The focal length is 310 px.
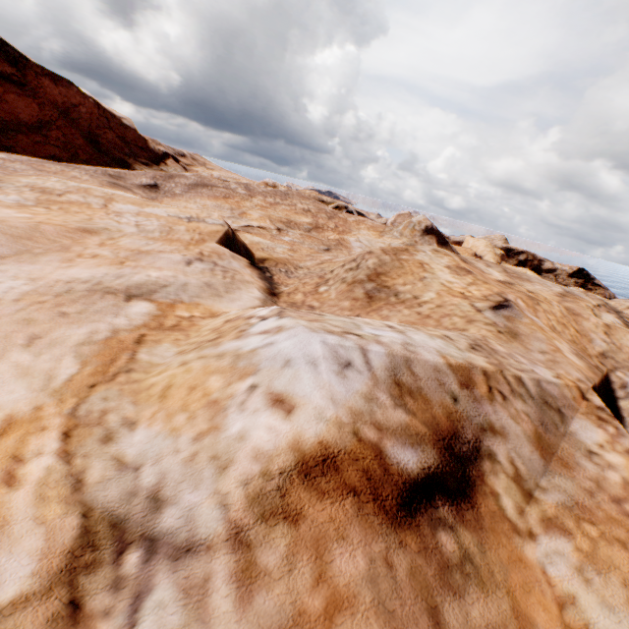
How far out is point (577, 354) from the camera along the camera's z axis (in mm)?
5520

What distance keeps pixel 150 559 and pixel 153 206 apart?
10.3 metres

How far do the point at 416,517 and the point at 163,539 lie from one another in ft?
5.92

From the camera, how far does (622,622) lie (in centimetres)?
232

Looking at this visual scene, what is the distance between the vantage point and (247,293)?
6395mm

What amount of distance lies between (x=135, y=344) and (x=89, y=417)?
113 cm

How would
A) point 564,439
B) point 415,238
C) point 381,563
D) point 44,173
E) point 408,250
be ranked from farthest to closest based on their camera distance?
point 415,238, point 44,173, point 408,250, point 564,439, point 381,563

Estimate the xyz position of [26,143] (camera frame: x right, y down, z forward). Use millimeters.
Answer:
(-20751, -12267, 22625)

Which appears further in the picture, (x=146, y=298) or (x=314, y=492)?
(x=146, y=298)

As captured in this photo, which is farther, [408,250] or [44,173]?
[44,173]

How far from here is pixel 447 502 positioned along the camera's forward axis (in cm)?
255

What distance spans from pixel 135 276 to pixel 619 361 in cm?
919

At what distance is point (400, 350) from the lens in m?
3.38

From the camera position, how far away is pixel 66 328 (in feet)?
12.9

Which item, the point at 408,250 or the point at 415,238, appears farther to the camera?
the point at 415,238

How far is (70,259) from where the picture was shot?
218 inches

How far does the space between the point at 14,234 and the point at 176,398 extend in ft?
18.0

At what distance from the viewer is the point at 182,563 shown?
205 centimetres

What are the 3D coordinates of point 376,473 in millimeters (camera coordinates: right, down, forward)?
(476, 1210, 2398)

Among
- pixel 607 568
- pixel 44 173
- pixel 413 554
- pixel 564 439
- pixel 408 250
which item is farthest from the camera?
pixel 44 173

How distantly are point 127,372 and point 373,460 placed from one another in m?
2.66

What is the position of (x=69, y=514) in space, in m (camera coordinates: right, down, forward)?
(-1.80, 1.47, 2.31)

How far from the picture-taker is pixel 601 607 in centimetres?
238
